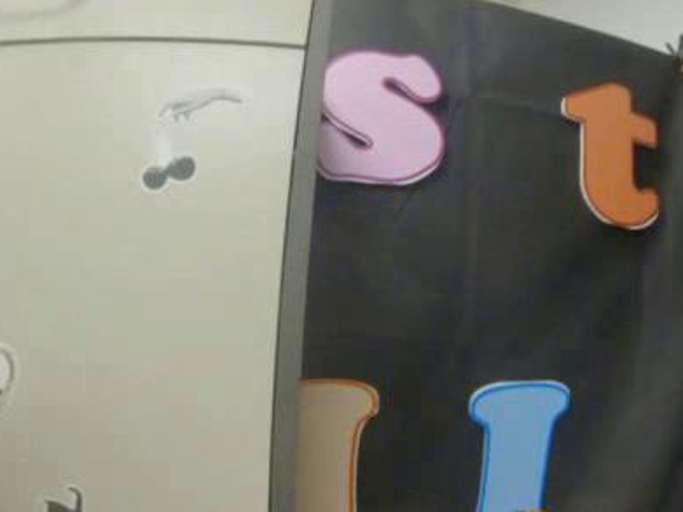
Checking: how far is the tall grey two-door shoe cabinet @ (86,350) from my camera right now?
About 12.7 inches.
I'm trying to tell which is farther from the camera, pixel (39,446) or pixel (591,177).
Pixel (591,177).
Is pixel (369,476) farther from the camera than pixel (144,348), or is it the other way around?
Pixel (369,476).
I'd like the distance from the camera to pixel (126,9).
About 15.0 inches.
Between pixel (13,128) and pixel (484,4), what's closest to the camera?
Pixel (13,128).
